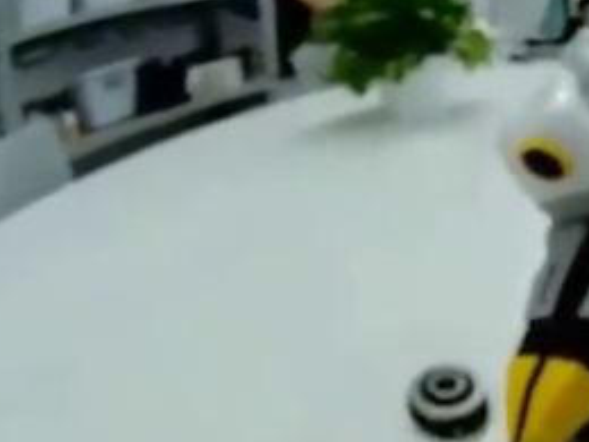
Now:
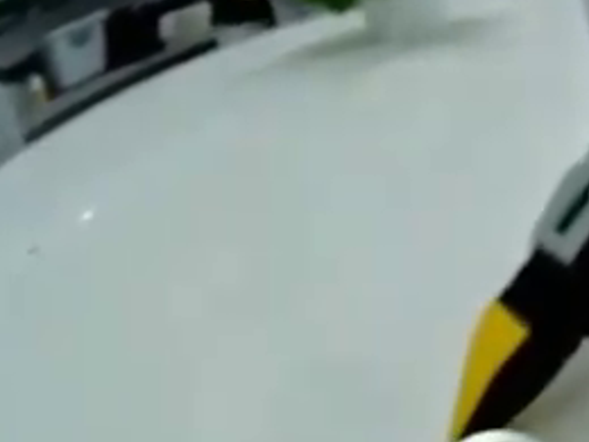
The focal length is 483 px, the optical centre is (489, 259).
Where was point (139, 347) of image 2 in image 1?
[227, 328]
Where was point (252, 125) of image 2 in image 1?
[292, 188]
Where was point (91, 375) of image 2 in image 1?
[190, 344]
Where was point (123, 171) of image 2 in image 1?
[186, 213]
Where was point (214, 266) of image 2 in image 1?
[277, 283]
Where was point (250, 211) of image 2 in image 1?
[300, 251]
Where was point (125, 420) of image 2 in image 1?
[221, 367]
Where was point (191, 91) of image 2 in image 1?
[232, 151]
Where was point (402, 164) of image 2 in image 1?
[407, 225]
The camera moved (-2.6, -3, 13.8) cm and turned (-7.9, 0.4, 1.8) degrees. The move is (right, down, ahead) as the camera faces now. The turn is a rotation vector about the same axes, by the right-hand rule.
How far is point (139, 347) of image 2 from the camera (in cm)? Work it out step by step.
Match in image 1: (227, 328)
Lens distortion: too large to triangulate
Depth by eye ≈ 19.1 cm
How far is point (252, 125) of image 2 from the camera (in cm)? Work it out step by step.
Match in image 1: (292, 188)
Lens distortion: too large to triangulate
Depth by eye ≈ 43.6 cm
